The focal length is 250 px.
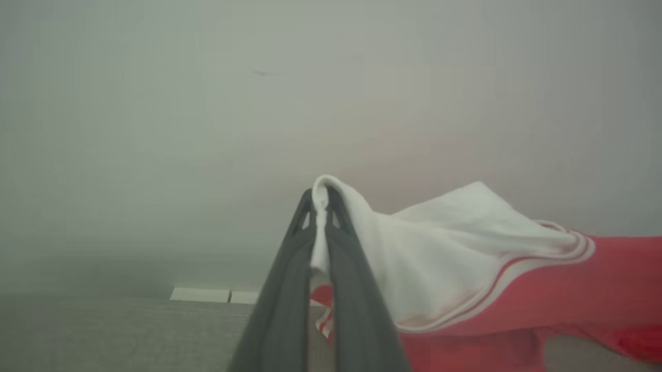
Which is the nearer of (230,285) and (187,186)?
(187,186)

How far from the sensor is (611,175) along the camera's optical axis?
0.873ft

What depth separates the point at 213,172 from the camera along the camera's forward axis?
0.28 metres

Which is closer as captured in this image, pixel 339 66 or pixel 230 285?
pixel 339 66

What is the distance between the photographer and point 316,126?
0.818ft

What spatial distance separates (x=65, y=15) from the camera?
0.677 feet

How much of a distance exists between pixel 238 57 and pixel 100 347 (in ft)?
0.82

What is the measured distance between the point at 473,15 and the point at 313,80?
156 mm

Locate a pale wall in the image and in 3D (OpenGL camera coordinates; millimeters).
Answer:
(207, 103), at (-117, 69, -243)

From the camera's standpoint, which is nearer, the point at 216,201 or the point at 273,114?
the point at 273,114

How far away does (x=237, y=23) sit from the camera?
209mm

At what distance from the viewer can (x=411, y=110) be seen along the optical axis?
24.1cm

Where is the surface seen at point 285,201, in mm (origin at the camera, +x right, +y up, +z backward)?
(-51, -30, -300)

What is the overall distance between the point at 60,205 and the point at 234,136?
10.77 inches

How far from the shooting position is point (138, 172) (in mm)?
290

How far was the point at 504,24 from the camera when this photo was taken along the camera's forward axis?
230 millimetres

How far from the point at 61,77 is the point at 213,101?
15.4 centimetres

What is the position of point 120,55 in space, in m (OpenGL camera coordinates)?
(-0.188, 0.108, -0.223)
